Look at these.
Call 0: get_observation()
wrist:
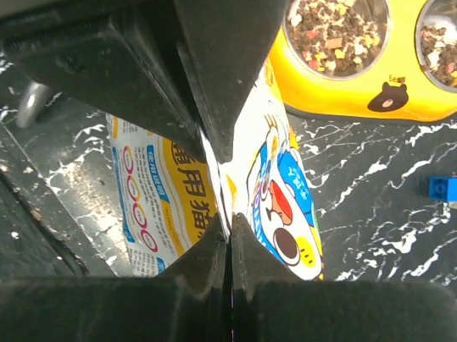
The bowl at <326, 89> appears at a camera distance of three hundred eighty-four millimetres.
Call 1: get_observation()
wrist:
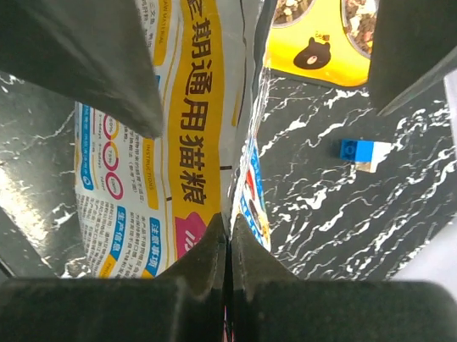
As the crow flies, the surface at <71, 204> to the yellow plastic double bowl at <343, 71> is three hundred eighty-nine millimetres.
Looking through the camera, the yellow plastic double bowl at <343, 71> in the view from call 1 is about four hundred sixty-four millimetres away.
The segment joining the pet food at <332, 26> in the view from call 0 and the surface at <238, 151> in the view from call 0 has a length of three hundred six millimetres.
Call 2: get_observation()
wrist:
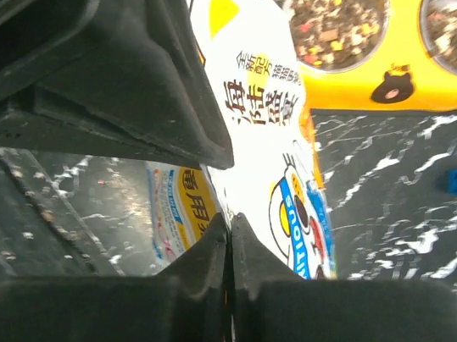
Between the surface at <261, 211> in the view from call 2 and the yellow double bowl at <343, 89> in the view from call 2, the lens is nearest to the surface at <261, 211> in the view from call 2.
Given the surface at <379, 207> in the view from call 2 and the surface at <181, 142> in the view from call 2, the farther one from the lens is the surface at <379, 207> in the view from call 2.
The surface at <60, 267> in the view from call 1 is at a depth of three hundred sixty-five millimetres.
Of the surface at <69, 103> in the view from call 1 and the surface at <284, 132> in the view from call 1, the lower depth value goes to the surface at <69, 103> in the view from call 1.
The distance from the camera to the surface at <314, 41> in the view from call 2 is three hundred eighty-five millimetres.
